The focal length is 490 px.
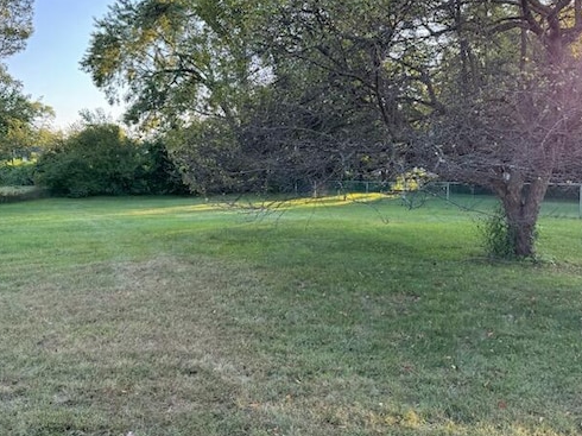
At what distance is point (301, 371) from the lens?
3.60 meters

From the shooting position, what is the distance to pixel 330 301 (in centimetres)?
561

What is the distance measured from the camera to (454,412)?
302cm

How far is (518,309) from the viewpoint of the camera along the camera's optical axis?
5.35 metres

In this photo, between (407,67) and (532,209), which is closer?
(407,67)

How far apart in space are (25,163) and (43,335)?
35699 millimetres

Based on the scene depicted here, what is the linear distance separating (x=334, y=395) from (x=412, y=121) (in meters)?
3.22

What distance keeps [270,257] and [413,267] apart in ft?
7.63

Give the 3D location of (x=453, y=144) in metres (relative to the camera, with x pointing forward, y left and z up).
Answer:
(4.22, -1.38, 0.63)

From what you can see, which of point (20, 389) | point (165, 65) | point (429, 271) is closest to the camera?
point (20, 389)

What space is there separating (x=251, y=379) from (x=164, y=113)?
10.8 meters

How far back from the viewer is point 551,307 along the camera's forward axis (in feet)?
17.9

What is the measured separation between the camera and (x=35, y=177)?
32.6 m

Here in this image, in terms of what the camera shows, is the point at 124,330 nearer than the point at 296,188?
Yes

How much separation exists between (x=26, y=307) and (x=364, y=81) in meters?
4.20

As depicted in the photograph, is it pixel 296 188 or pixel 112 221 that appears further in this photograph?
pixel 112 221

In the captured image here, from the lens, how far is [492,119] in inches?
172

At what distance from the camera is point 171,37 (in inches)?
581

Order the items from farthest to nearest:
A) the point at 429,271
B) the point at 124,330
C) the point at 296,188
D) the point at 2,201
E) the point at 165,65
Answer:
the point at 2,201 → the point at 165,65 → the point at 429,271 → the point at 296,188 → the point at 124,330

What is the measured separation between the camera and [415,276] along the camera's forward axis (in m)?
6.81

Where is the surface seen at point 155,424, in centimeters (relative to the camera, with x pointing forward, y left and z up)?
(275, 76, -115)

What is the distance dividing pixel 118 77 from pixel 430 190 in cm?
1422

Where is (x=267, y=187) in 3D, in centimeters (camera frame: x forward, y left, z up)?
(631, 30, 40)
